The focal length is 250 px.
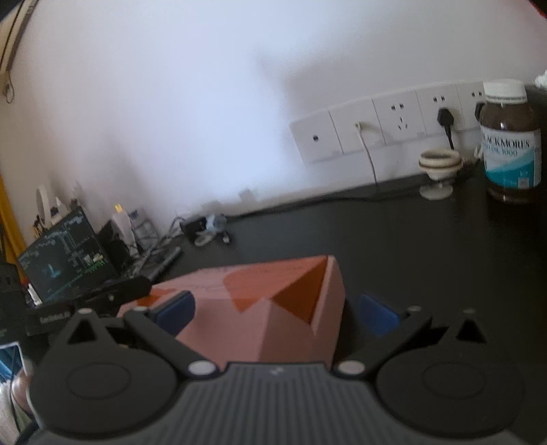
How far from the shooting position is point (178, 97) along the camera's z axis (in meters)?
0.497

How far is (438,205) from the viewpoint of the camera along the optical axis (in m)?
0.313

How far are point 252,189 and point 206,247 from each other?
169mm

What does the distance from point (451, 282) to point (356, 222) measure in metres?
0.183

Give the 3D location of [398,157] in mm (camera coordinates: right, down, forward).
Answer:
(230, -144, 422)

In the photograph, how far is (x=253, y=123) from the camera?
48.5 cm

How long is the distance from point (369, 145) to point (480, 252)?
11.46 inches

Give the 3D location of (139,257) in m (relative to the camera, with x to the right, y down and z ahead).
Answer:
(-0.425, 0.073, 0.705)

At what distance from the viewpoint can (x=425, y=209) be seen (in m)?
0.318

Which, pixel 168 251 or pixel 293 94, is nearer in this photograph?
pixel 293 94

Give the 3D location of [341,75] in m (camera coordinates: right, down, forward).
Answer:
(0.117, -0.284, 0.379)

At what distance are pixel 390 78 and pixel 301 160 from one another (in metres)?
0.243

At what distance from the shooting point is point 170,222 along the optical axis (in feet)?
2.386

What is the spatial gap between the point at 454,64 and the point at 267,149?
0.418 metres

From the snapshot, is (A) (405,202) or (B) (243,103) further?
(B) (243,103)

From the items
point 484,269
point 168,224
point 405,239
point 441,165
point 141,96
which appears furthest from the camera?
point 168,224

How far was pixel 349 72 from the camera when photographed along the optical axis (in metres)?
0.371

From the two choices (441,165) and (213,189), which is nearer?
(441,165)

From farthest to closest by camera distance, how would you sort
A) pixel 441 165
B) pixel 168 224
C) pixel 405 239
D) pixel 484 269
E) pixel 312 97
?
1. pixel 168 224
2. pixel 312 97
3. pixel 441 165
4. pixel 405 239
5. pixel 484 269

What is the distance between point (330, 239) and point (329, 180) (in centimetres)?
18.4

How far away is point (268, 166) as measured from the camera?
1.737ft

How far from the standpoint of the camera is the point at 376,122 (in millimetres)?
401

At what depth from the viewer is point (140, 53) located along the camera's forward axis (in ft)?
1.461
